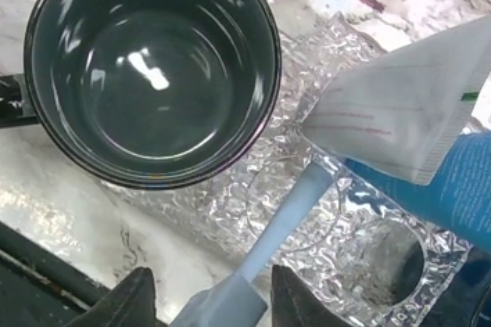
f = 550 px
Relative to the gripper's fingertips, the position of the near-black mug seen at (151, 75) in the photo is higher.
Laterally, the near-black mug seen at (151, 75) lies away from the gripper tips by 34 mm to the left.
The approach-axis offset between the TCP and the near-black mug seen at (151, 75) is 143 mm.
